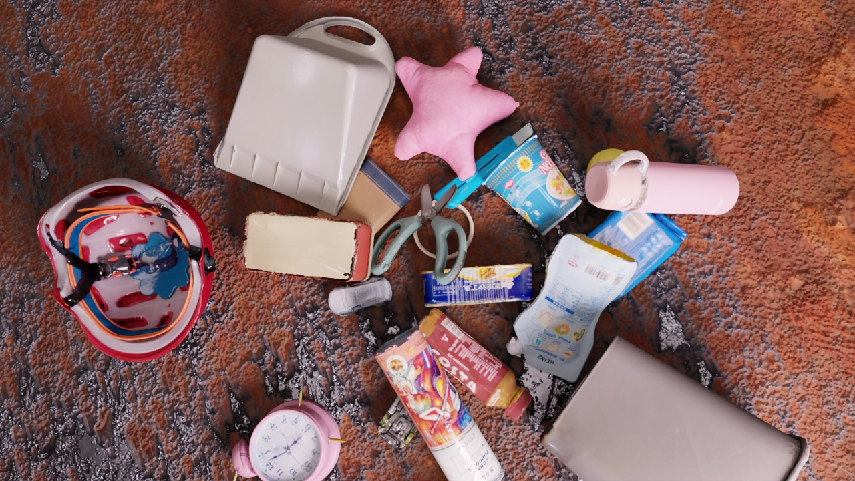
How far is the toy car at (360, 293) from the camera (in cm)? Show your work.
Opposite edges: (328, 304), (391, 287)
Actual span ≈ 9.1 cm
Span in pixels = sqrt((391 - 328)^2 + (304 - 287)^2) = 65 px
Focal length ≈ 610 px
Distance = focal length * actual span / span in pixels = 610 * 9.1 / 65 = 85.4 cm
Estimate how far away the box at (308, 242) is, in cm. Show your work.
Opposite edges: (244, 240), (371, 253)
Actual span ≈ 17.3 cm
Span in pixels = sqrt((371 - 244)^2 + (253 - 240)^2) = 128 px
Distance = focal length * actual span / span in pixels = 610 * 17.3 / 128 = 82.4 cm
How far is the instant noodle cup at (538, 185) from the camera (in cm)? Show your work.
Opposite edges: (507, 156), (562, 220)
Actual span ≈ 11.4 cm
Span in pixels = sqrt((562 - 507)^2 + (220 - 156)^2) = 84 px
Distance = focal length * actual span / span in pixels = 610 * 11.4 / 84 = 82.8 cm
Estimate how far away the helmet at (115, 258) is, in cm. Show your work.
Opposite edges: (128, 178), (128, 361)
Actual span ≈ 25.2 cm
Span in pixels = 361 - 178 = 183 px
Distance = focal length * actual span / span in pixels = 610 * 25.2 / 183 = 84.0 cm
